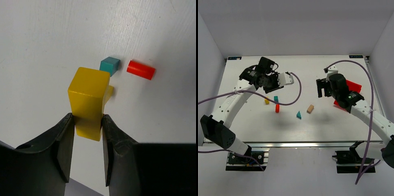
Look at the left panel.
width of the red block at (140, 70): 25 millimetres
the yellow block at (88, 96) grip opening: 26 millimetres
the red block at (140, 70) overall length: 51 millimetres
the yellow block at (88, 96)/the teal cube at (109, 65) farther from lens: the teal cube
